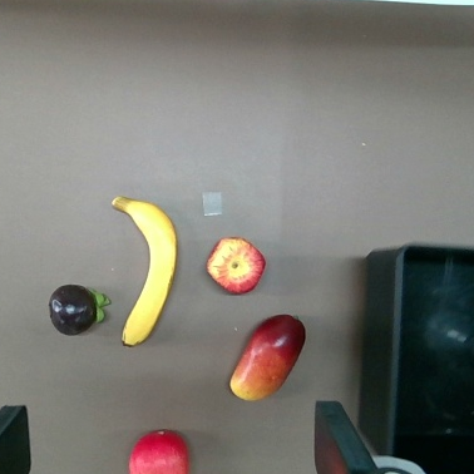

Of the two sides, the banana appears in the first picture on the left.
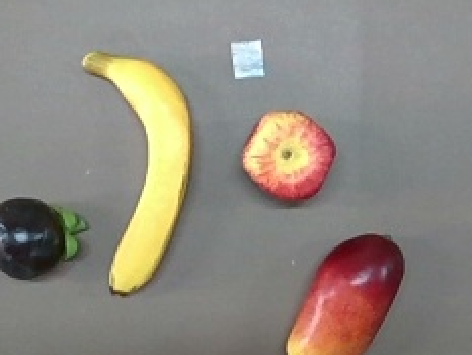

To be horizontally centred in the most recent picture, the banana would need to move right.
